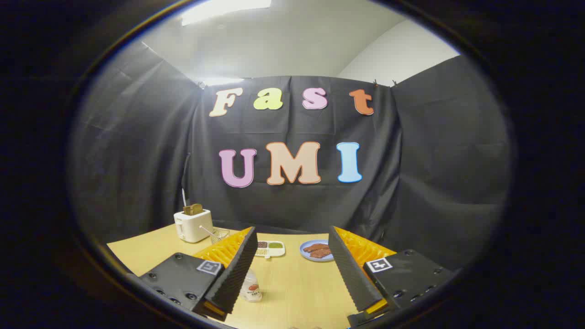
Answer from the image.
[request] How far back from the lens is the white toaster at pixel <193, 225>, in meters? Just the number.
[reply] 0.549
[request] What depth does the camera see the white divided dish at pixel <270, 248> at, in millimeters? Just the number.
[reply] 583
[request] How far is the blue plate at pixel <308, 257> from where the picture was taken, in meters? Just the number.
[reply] 0.503
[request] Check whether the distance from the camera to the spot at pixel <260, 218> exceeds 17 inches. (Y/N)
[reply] Y
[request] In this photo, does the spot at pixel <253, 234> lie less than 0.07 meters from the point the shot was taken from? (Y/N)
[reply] N
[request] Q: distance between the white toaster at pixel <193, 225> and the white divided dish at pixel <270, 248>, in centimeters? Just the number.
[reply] 39.5
